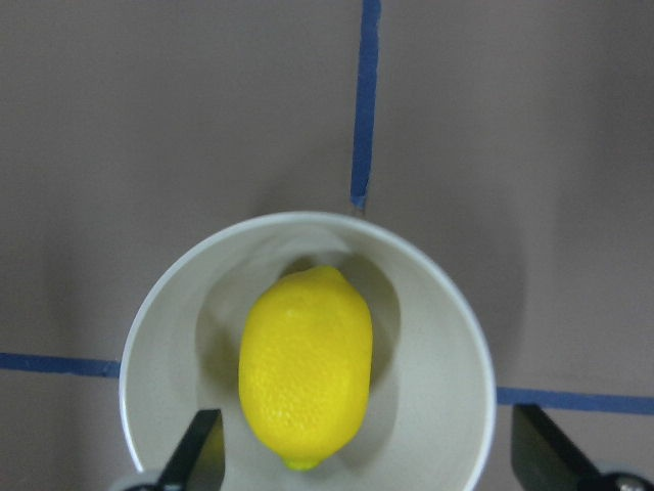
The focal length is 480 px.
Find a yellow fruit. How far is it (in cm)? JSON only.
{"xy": [305, 358], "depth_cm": 20.3}
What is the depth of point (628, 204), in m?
0.241
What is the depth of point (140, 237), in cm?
26.3
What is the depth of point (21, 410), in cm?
27.8
